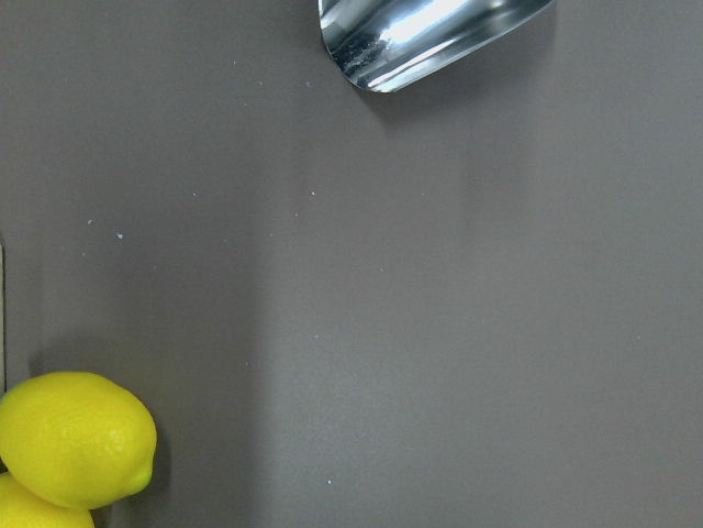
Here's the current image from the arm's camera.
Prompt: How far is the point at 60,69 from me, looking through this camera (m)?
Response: 0.298 meters

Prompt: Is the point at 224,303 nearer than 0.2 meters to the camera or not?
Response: Nope

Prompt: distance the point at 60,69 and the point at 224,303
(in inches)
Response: 6.6 inches

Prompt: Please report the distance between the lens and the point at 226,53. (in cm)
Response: 29.7 centimeters

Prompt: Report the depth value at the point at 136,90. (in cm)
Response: 30.0 centimeters

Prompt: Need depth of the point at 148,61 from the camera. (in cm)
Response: 29.8 centimeters

